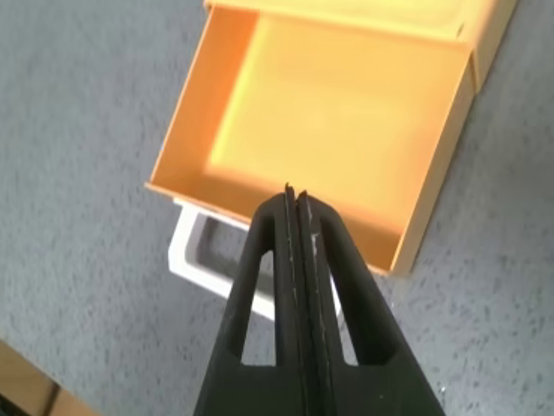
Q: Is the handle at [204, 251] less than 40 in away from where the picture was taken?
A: Yes
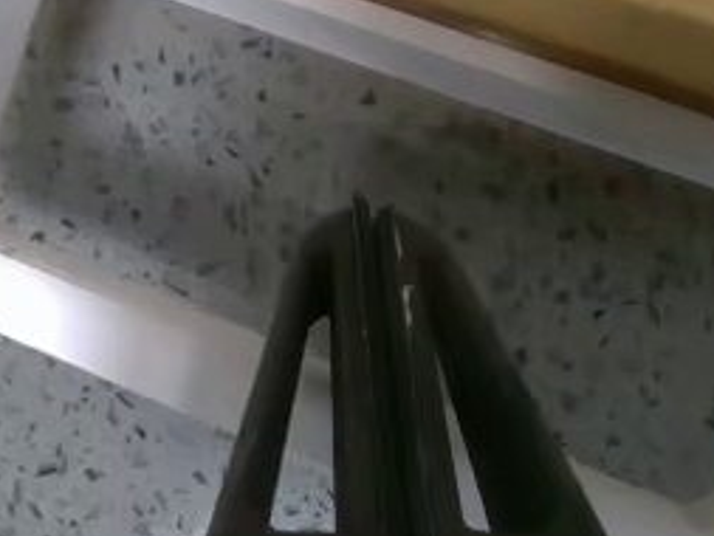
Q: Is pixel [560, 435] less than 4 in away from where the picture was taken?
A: No
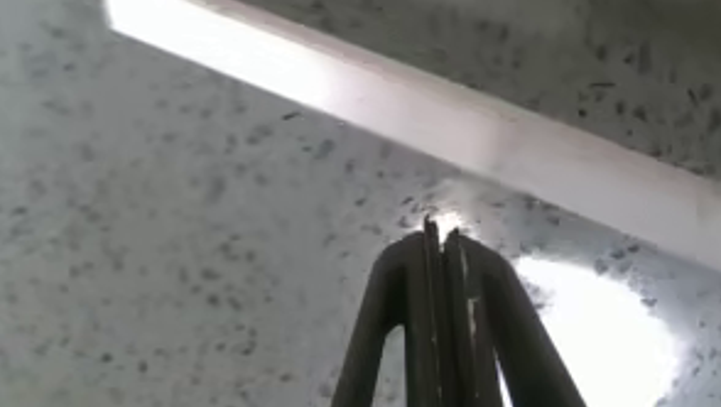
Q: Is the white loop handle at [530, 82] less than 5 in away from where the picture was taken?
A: No
